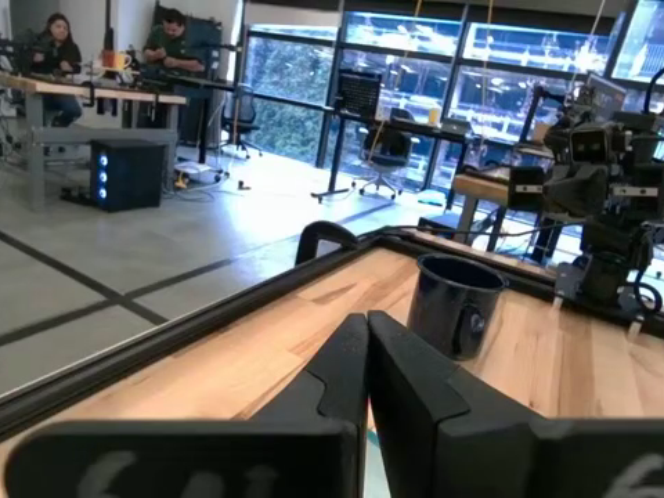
In this image, the depth of pixel column 404, row 94 is roughly 4.8m.
Pixel column 404, row 94 and pixel column 94, row 264 are 3.6m apart.
Between pixel column 650, row 305 and pixel column 349, row 50, the object deeper in the scene is pixel column 349, row 50.
The nearer to the camera, of pixel column 94, row 264 and pixel column 230, row 158, is pixel column 94, row 264.
The range from the camera to pixel column 331, row 49 is 5.0m.
